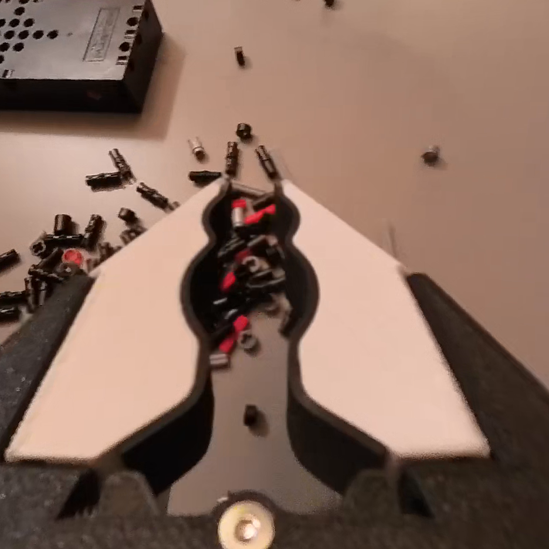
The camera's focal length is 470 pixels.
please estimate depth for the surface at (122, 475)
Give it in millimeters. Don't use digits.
sixty-three millimetres
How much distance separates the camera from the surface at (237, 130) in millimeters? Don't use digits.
two hundred sixteen millimetres
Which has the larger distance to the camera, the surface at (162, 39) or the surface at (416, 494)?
the surface at (162, 39)
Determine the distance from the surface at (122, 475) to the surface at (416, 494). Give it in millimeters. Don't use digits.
thirty-eight millimetres
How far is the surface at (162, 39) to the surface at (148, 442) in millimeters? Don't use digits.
two hundred thirty-eight millimetres
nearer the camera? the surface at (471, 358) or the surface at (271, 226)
the surface at (471, 358)
